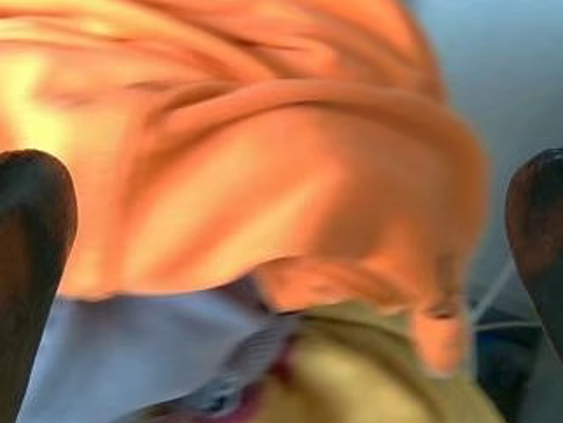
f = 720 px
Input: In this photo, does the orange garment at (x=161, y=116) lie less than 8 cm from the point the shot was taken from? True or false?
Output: False
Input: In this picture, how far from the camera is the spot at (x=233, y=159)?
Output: 18.8 cm
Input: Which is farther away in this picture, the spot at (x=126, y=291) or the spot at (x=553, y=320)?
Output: The spot at (x=126, y=291)
